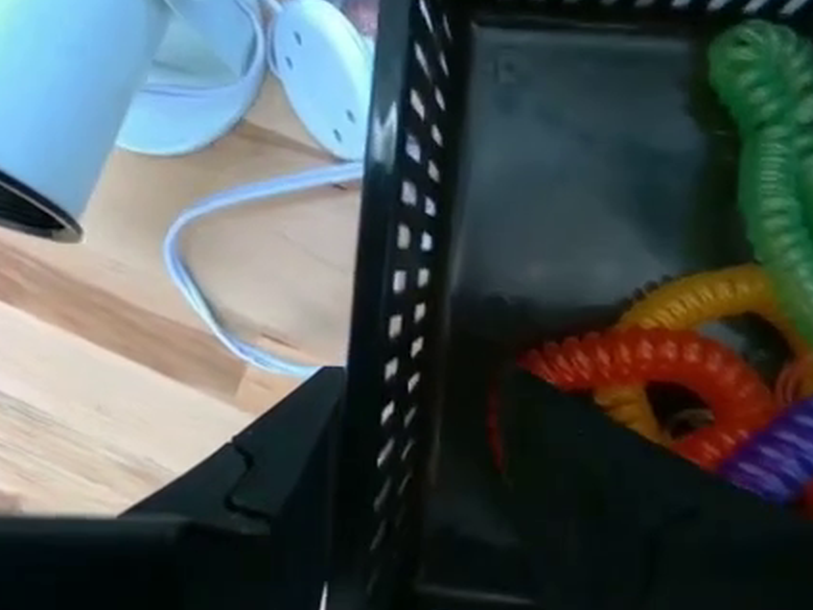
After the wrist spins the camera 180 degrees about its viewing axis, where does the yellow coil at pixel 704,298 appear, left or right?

Left

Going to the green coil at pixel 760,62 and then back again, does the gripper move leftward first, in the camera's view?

No

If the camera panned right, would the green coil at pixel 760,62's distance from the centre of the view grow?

No

